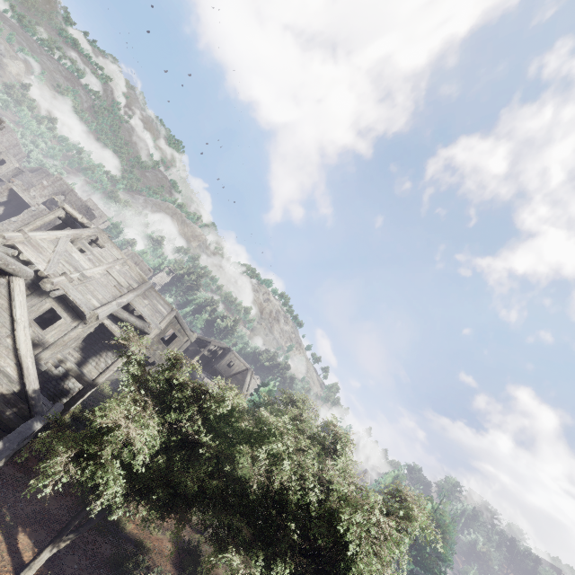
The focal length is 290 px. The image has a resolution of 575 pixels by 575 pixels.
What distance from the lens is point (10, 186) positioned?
119 feet

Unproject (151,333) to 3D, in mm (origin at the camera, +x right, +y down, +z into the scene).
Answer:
(-8078, 2746, 17062)

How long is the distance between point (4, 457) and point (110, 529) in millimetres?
7575

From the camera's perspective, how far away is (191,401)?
380 inches

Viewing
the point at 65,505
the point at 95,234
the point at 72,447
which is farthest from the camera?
the point at 95,234

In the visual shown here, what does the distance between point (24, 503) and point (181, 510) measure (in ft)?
23.5

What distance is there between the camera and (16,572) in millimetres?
8422

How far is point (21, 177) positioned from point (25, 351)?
266ft

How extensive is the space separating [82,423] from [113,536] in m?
8.30

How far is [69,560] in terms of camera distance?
387 inches

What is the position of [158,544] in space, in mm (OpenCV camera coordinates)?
(-6124, 12184, 13656)

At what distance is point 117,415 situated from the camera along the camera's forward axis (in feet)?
22.9

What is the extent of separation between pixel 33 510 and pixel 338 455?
11.7m

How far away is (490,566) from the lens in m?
66.3

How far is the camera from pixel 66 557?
389 inches

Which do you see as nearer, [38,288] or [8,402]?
[8,402]

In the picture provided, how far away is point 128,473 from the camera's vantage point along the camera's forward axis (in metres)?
8.88

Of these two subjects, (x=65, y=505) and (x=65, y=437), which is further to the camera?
(x=65, y=505)

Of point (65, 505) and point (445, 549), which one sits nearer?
point (65, 505)

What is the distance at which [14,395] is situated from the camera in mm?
9617

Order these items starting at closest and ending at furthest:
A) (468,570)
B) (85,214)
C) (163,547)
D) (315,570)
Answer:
(315,570), (163,547), (85,214), (468,570)

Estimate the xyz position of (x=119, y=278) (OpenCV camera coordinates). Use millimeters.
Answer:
(-9869, -500, 16844)

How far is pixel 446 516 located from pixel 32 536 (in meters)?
28.1
